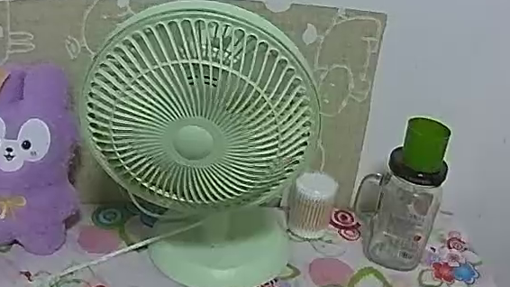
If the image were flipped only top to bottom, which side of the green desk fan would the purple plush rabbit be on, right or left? Left.
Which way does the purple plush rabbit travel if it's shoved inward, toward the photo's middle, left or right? Right.
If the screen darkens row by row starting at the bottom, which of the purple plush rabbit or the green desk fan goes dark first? The purple plush rabbit.
